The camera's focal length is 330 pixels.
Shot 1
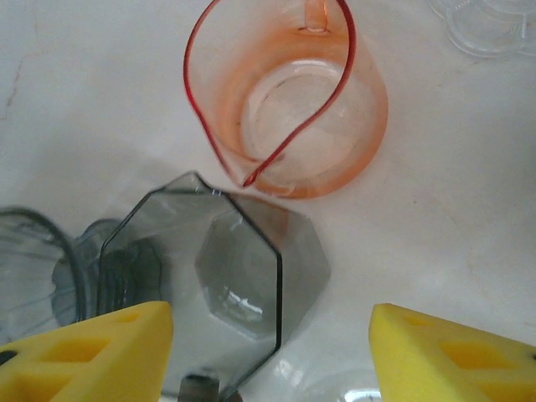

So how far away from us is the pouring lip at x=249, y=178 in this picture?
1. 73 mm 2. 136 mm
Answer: 2.
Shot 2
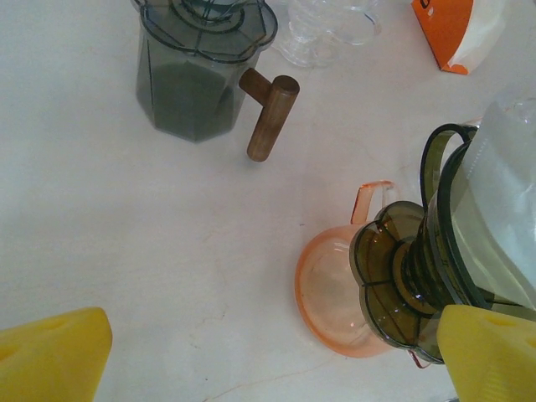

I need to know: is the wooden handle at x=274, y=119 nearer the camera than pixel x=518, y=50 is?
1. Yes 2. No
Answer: 1.
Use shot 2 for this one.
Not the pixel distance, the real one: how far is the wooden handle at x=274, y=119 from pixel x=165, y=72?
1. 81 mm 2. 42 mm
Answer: 1.
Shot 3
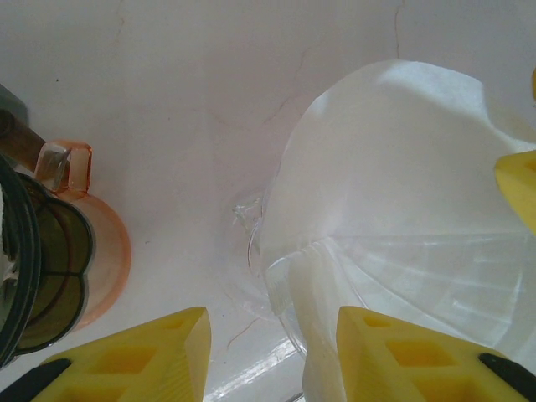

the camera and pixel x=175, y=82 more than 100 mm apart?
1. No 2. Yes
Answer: 2.
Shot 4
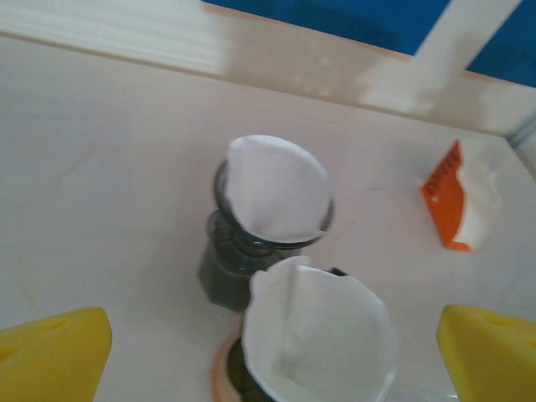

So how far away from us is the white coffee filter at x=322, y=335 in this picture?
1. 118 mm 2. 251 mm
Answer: 2.
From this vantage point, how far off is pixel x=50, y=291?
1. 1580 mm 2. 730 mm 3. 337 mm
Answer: 3.
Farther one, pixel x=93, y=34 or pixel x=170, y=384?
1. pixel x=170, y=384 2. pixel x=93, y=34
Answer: 2.
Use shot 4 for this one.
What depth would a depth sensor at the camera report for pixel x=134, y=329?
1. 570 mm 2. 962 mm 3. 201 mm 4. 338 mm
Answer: 4.
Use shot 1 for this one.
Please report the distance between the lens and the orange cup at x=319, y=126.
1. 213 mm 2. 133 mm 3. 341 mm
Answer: 1.
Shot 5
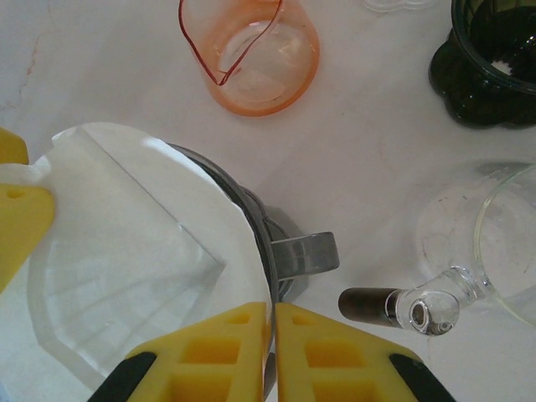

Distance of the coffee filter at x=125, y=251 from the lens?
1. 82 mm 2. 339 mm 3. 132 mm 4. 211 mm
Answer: 3.
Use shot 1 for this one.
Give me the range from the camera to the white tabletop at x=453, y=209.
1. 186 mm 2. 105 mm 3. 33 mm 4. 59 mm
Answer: 1.
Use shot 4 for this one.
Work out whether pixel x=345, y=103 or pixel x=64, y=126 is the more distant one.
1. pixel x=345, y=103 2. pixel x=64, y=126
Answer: 1.
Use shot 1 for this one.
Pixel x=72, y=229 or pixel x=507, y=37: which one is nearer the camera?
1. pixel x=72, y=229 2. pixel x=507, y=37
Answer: 2.
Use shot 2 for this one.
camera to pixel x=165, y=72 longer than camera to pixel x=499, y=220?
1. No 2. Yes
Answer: 2.
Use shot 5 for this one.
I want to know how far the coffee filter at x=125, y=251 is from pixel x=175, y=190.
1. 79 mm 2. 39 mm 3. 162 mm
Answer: 2.
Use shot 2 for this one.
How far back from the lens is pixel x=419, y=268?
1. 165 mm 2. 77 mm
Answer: 1.
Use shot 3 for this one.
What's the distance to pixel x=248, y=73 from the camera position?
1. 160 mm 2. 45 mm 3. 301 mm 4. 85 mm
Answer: 3.
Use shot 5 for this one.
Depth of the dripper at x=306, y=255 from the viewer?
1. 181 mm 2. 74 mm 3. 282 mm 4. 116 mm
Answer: 4.
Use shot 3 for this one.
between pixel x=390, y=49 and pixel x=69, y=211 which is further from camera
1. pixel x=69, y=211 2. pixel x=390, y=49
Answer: 2.
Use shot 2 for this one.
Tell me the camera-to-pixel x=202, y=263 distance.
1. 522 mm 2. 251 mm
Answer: 2.
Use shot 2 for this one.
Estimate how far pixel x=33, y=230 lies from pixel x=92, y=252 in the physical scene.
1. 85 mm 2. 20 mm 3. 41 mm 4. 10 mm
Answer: 3.
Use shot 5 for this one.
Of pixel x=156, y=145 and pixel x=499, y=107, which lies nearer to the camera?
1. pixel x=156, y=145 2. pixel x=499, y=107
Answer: 1.
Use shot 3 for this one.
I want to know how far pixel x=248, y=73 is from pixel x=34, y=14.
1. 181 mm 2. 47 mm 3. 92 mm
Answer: 1.
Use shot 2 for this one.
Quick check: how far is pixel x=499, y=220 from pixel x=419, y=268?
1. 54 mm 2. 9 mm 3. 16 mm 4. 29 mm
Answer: 1.
